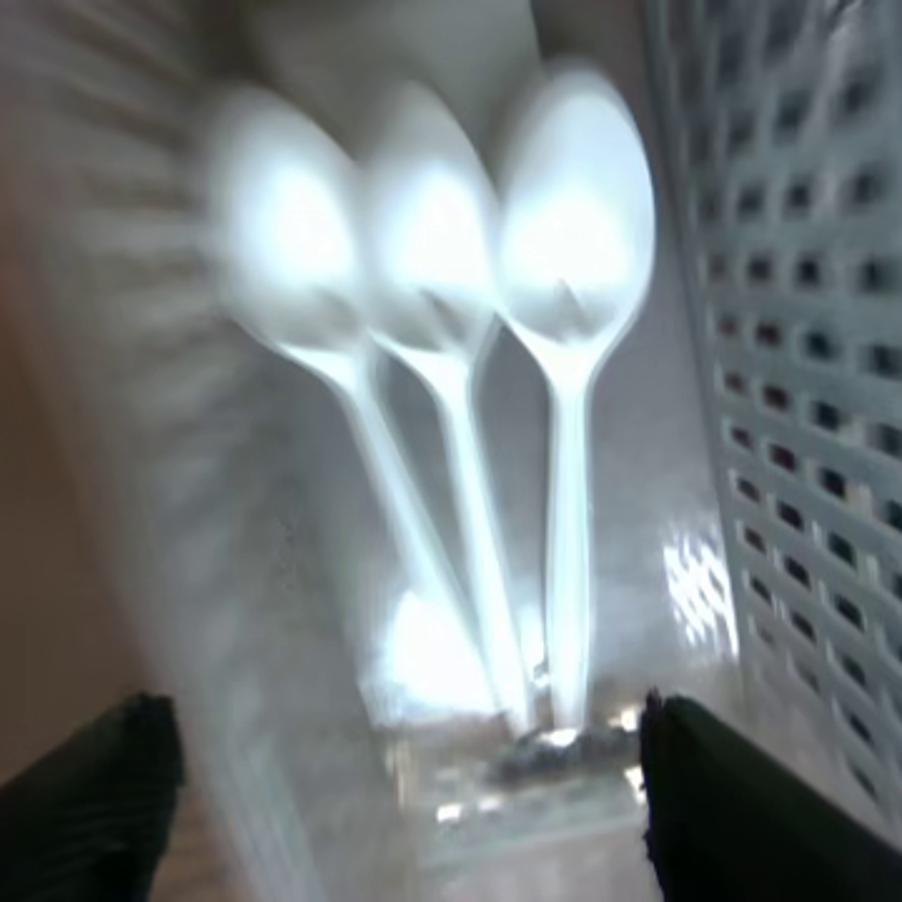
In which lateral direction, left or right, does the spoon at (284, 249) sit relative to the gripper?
left

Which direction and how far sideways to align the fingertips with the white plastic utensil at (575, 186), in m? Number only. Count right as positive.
+0.037

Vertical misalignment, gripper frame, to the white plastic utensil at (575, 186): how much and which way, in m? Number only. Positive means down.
-0.047

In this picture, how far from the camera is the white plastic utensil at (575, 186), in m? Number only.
0.171

